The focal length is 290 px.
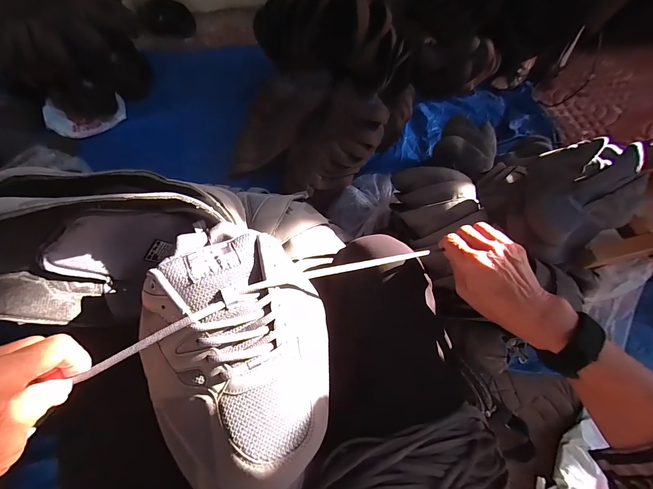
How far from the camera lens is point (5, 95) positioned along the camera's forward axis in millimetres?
1011

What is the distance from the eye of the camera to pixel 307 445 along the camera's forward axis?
0.222m

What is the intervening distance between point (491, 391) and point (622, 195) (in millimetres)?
492

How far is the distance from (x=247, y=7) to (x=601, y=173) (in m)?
1.509

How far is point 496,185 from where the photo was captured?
0.643 m

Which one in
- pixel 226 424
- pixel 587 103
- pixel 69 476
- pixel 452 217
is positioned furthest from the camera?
pixel 587 103

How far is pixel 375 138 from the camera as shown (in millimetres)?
845

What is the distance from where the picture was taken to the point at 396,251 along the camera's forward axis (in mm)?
362

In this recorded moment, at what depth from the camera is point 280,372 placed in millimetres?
248

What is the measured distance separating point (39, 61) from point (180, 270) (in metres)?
1.034

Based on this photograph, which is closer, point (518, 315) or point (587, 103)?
point (518, 315)

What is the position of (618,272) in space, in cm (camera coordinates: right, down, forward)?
(58.1, 5.6, 58.0)

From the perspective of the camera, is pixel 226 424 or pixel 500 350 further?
pixel 500 350

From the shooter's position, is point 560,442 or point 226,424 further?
point 560,442

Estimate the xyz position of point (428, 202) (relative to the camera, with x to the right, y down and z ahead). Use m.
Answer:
(0.204, -0.083, 0.583)

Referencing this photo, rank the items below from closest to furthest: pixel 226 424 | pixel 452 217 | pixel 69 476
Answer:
pixel 226 424 < pixel 69 476 < pixel 452 217

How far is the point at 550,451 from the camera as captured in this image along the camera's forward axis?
59.8 centimetres

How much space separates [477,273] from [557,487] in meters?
0.612

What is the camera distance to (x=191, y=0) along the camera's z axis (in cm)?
125.7

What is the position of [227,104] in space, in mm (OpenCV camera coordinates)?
(-466, -658, 1368)

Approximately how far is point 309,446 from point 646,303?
1130mm

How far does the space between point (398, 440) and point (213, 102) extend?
148.1cm

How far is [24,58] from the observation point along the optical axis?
2.636ft
